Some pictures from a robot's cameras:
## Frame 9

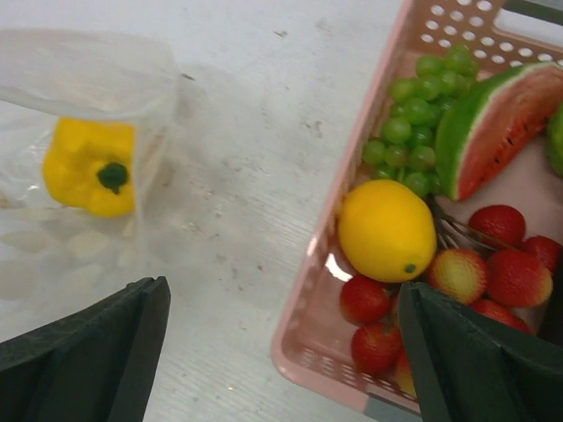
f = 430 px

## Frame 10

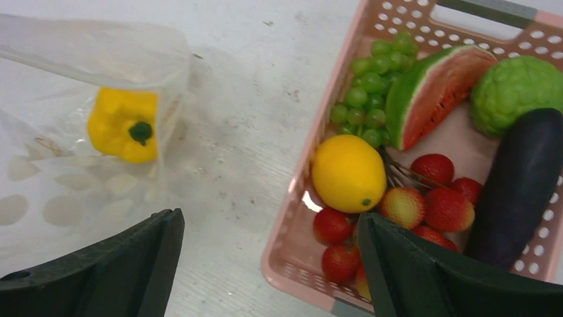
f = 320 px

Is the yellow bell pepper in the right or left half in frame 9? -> Left.
